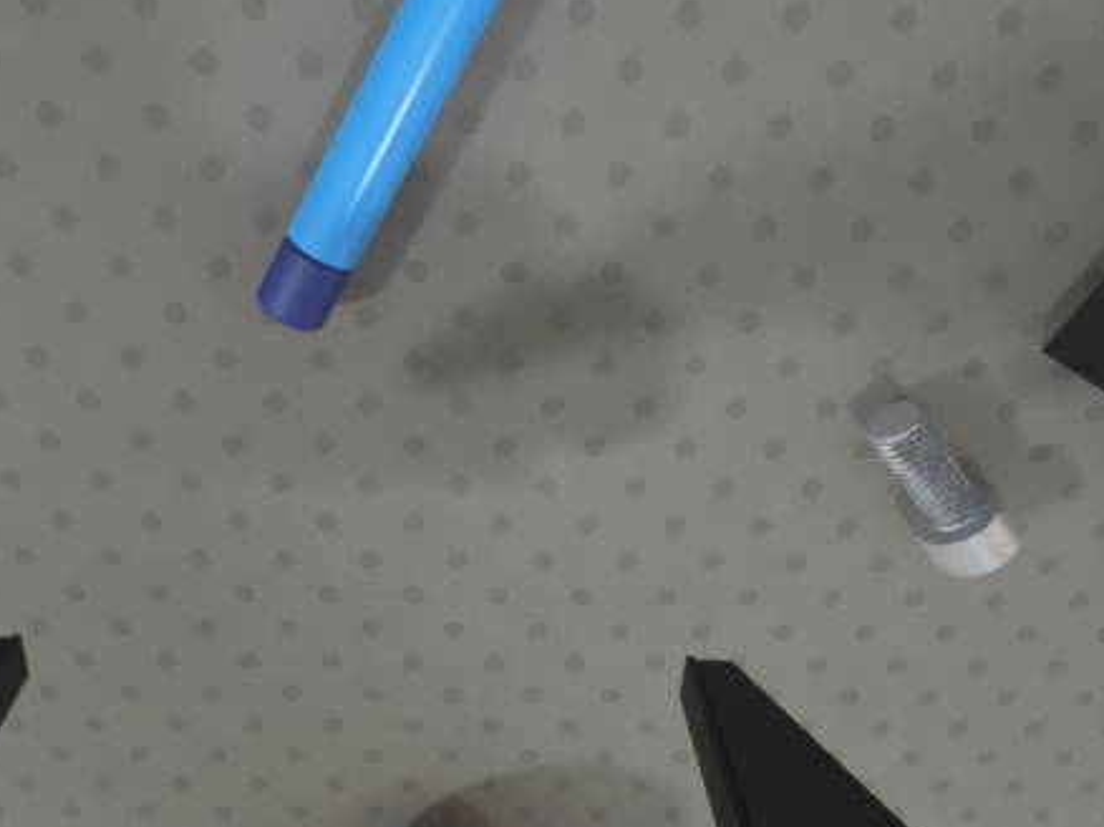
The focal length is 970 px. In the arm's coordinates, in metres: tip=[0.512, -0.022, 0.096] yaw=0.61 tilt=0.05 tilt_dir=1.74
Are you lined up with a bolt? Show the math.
Bolt: pixel (943, 495)
Going straight down, the gripper lands at: (373, 485)
Error right in the picture ~ 0.098 m
Error up in the picture ~ 0.007 m
Picture right, in the arm's axes = (cos(yaw), sin(yaw)) = (cos(0.61), sin(0.61)) = (0.820, 0.573)
Picture up, in the arm's axes = (-sin(yaw), cos(yaw)) = (-0.573, 0.820)
Move = error right * picture right + error up * picture up = 0.098 * (0.820, 0.573) + 0.007 * (-0.573, 0.820) = (0.076, 0.062) m
New position = tip + move = (0.512, -0.022) + (0.076, 0.062) = (0.588, 0.040) m
Distance to move = sqrt(0.076**2 + 0.062**2) = 0.098 m
Lined up (within 0.02 m)? 0.098 >= 0.02, so no
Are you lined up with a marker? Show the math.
Marker: pixel (429, 41)
Going straight down, the gripper lands at: (373, 485)
Error right in the picture ~ 0.009 m
Error up in the picture ~ 0.077 m
Picture right, in the arm's axes = (cos(yaw), sin(yaw)) = (cos(0.61), sin(0.61)) = (0.820, 0.573)
Picture up, in the arm's axes = (-sin(yaw), cos(yaw)) = (-0.573, 0.820)
Move = error right * picture right + error up * picture up = 0.009 * (0.820, 0.573) + 0.077 * (-0.573, 0.820) = (-0.037, 0.068) m
New position = tip + move = (0.512, -0.022) + (-0.037, 0.068) = (0.475, 0.046) m
Distance to move = sqrt((-0.037)**2 + 0.068**2) = 0.077 m
Lined up (within 0.02 m)? 0.077 >= 0.02, so no
